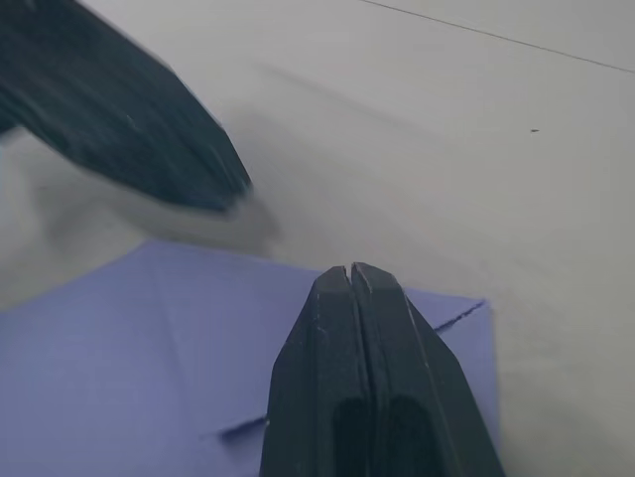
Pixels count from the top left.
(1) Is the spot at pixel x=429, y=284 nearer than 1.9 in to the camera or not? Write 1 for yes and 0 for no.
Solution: 0
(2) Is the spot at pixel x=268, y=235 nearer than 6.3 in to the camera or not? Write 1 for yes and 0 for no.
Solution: 1
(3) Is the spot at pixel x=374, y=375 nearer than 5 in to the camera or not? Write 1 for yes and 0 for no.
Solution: 1
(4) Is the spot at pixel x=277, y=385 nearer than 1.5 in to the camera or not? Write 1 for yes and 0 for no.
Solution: 0
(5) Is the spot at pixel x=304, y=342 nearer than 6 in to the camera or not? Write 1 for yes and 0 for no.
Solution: 1
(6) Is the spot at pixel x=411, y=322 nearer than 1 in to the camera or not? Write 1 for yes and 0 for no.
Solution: 0
